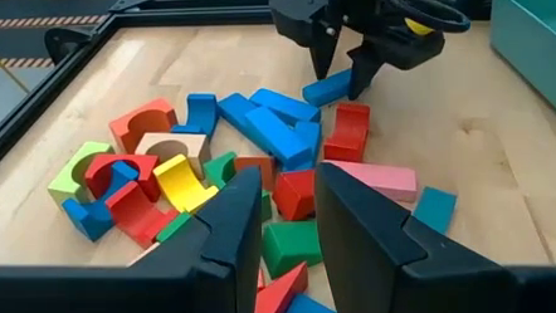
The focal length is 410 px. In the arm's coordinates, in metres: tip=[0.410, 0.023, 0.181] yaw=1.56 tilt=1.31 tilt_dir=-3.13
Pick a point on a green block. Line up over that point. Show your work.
Green block: at (289, 238)
Spot straight below the gripper: below the image
Error right in the image ≈ 0.001 m
Error up in the image ≈ 0.110 m
Image right, in the arm's axes = (cos(yaw), sin(yaw)) = (cos(1.56), sin(1.56)) = (0.011, 1.000)
Image up, in the arm's axes = (-sin(yaw), cos(yaw)) = (-1.000, 0.011)
Move = error right × image right + error up × image up = 0.001 × (0.011, 1.000) + 0.110 × (-1.000, 0.011) = (-0.110, 0.002) m
New position = tip + move = (0.410, 0.023) + (-0.110, 0.002) = (0.300, 0.025) m
Distance to move = √((-0.110)² + 0.002²) = 0.110 m
Lined up before the move (within 0.02 m)? 0.110 ≥ 0.02, so no
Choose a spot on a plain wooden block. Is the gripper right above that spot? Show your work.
Plain wooden block: at (164, 145)
Spot straight below the gripper: below the image
Error right in the image ≈ -0.104 m
Error up in the image ≈ 0.213 m
Image right, in the arm's axes = (cos(yaw), sin(yaw)) = (cos(1.56), sin(1.56)) = (0.011, 1.000)
Image up, in the arm's axes = (-sin(yaw), cos(yaw)) = (-1.000, 0.011)
Move = error right × image right + error up × image up = -0.104 × (0.011, 1.000) + 0.213 × (-1.000, 0.011) = (-0.214, -0.102) m
New position = tip + move = (0.410, 0.023) + (-0.214, -0.102) = (0.196, -0.079) m
Distance to move = √((-0.214)² + (-0.102)²) = 0.237 m
Lined up (within 0.02 m)? 0.237 ≥ 0.02, so no
